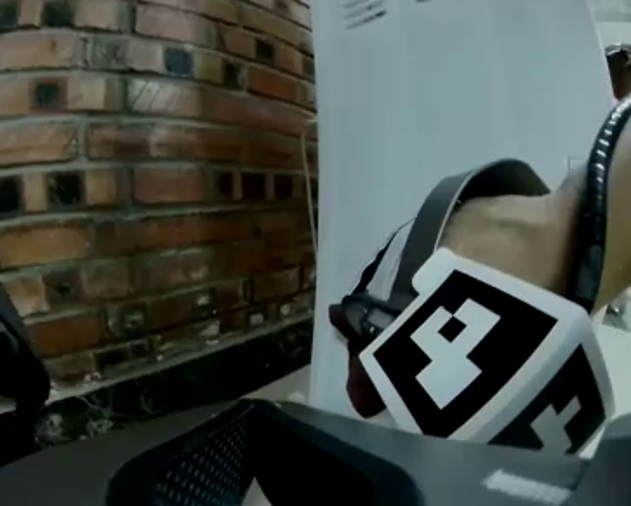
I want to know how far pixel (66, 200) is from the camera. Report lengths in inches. 8.4 inches
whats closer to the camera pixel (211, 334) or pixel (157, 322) pixel (157, 322)
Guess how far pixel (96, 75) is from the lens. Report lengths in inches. 8.5 inches
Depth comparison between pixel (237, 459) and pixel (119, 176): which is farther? pixel (119, 176)
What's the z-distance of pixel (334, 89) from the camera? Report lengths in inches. 10.6 inches
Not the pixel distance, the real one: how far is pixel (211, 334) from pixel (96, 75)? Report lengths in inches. 16.0 inches
